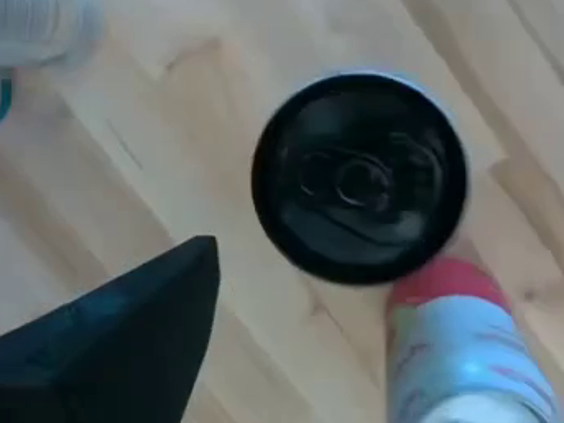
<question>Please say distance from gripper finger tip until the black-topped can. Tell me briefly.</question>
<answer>Around 3 cm, I'd say.</answer>
